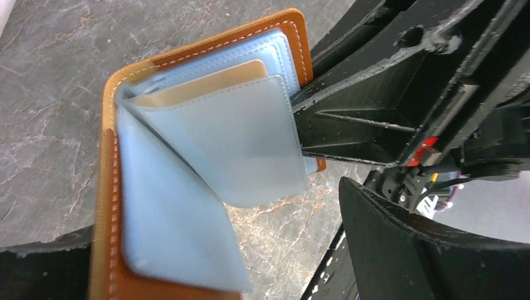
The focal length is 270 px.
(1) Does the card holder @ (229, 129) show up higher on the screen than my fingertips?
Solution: yes
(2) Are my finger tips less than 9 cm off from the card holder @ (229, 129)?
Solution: yes
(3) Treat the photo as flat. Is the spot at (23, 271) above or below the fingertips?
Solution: below
